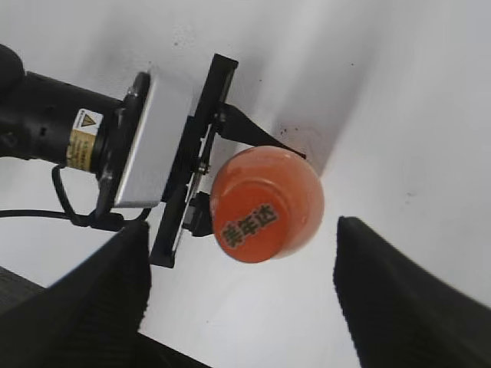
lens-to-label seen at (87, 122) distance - 25 centimetres.
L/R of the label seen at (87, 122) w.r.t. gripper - Left.
